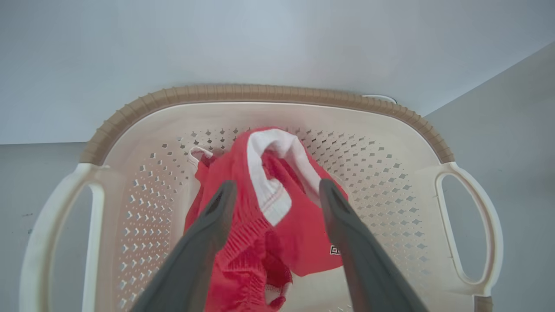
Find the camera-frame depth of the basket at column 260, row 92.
About 18.1 centimetres
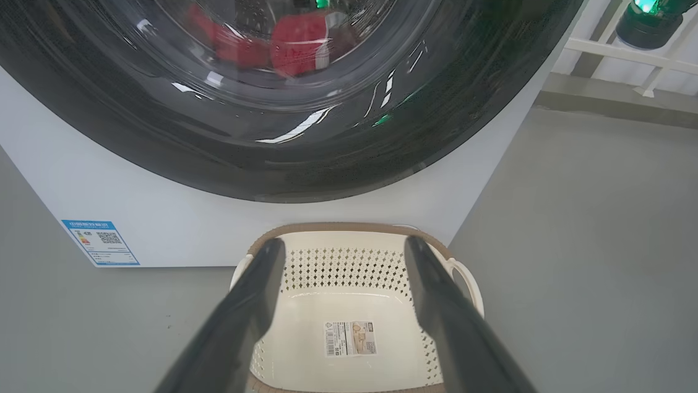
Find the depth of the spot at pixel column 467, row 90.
About 28.7 centimetres
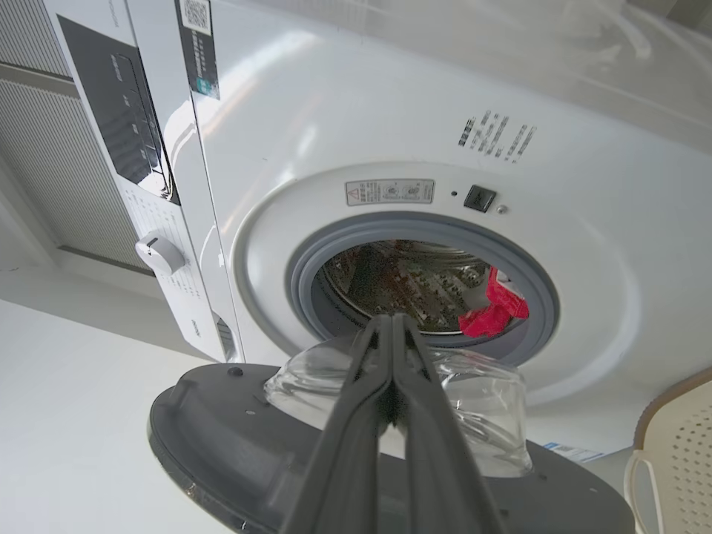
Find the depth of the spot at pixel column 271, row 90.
About 26.4 centimetres
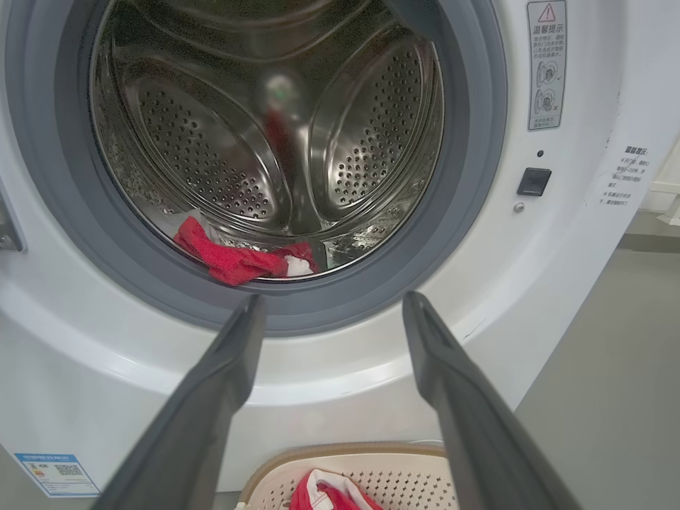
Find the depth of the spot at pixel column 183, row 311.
About 30.5 centimetres
